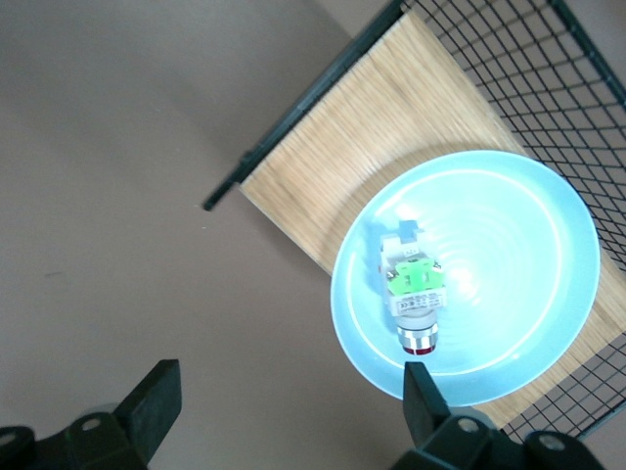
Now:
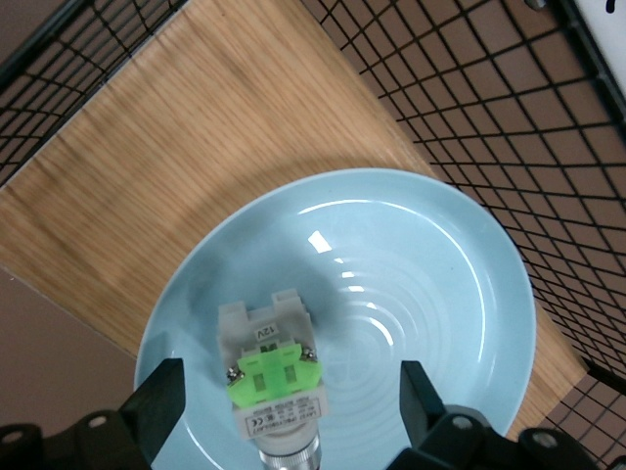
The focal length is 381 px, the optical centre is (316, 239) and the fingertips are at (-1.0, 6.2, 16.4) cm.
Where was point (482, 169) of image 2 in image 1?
[562, 151]
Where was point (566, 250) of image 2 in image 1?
[621, 205]
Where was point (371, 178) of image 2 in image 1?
[481, 157]
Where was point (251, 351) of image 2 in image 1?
[403, 262]
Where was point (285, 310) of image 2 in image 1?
[422, 239]
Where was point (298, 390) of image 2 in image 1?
[430, 288]
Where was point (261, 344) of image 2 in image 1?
[408, 258]
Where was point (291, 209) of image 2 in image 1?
[427, 176]
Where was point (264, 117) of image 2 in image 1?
[412, 118]
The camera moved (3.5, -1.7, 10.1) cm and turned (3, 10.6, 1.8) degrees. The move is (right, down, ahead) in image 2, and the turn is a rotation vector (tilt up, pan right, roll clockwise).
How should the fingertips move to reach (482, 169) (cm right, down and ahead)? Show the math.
Match in image 1: (562, 151)
Lens distortion: small, but the parallax is too slight for a reliable depth
Depth ≈ 15.0 cm
Right of the camera = (x − centre x) × depth ÷ focal length = (482 − 316) × 15.0 ÷ 381 = 6.5 cm
Down from the camera = (y − centre y) × depth ÷ focal length = (169 − 239) × 15.0 ÷ 381 = -2.8 cm
Offset = (right, down, depth) − fingertips = (6.5, -2.8, 15.0) − (-1.0, 6.2, 16.4) = (7.5, -9.0, -1.4) cm
Between the fingers? no
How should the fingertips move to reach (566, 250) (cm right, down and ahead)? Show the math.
Match in image 1: (621, 205)
Lens distortion: small
Without the rotation = (621, 205) rotated by (-3, -10.6, -1.8) degrees = (518, 220)
Shift in x = 518 − 566 = -48 px
Pixels from centre = 518 − 316 = 202 px
Depth = (focal length × move right − pixels from centre × move ahead) ÷ shift = (381 × 3.5 − 202 × 10.1) ÷ (-48) = (1333.5 − 2040.2) ÷ (-48) = -706.7 ÷ (-48) = 14.7 cm
Right of the camera ≈ 9.8 cm
Down from the camera ≈ 0.4 cm
Offset = (right, down, depth) − fingertips = (9.8, 0.4, 14.7) − (-1.0, 6.2, 16.4) = (10.8, -5.8, -1.7) cm
Between the fingers? no
